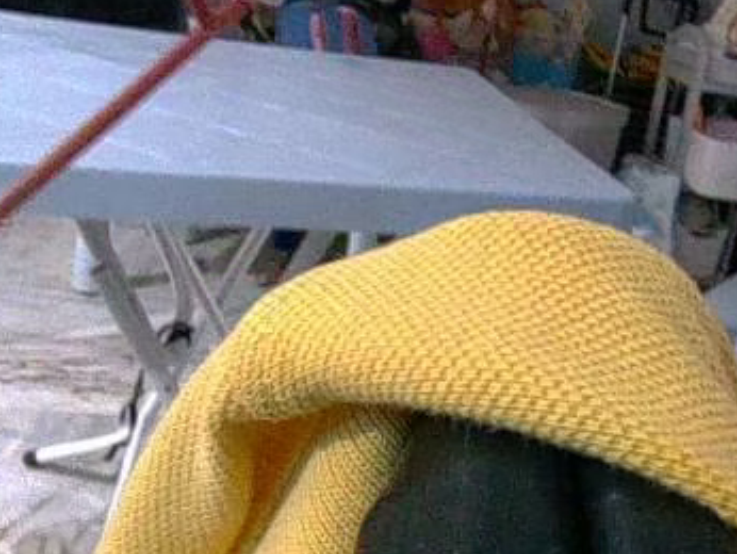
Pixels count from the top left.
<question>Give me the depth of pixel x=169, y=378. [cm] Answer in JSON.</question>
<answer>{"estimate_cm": 102}</answer>
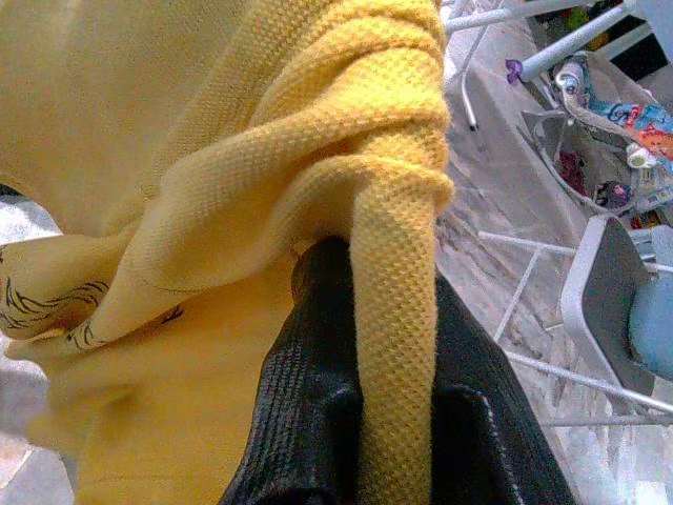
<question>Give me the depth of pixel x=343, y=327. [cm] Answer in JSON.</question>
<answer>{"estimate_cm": 6}</answer>
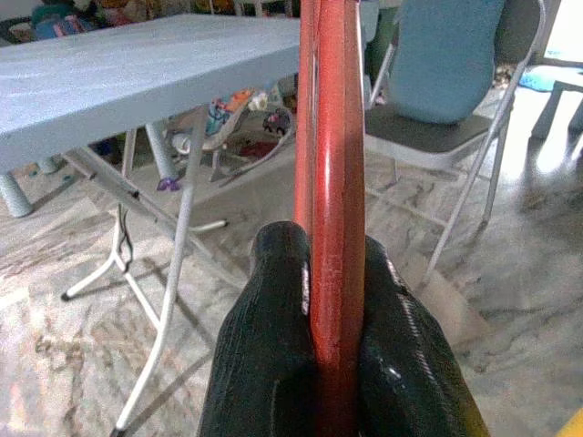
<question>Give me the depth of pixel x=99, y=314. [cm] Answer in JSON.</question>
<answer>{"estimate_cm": 108}</answer>
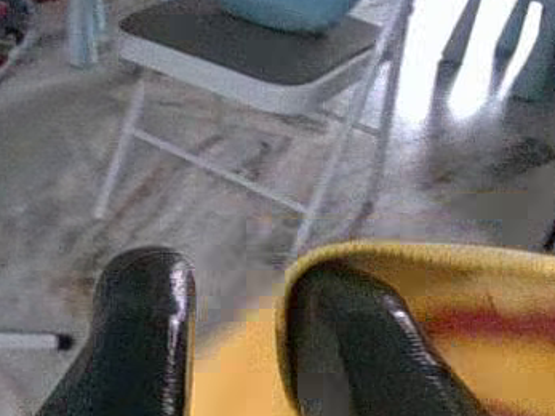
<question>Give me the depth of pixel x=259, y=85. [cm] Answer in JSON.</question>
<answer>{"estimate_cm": 88}</answer>
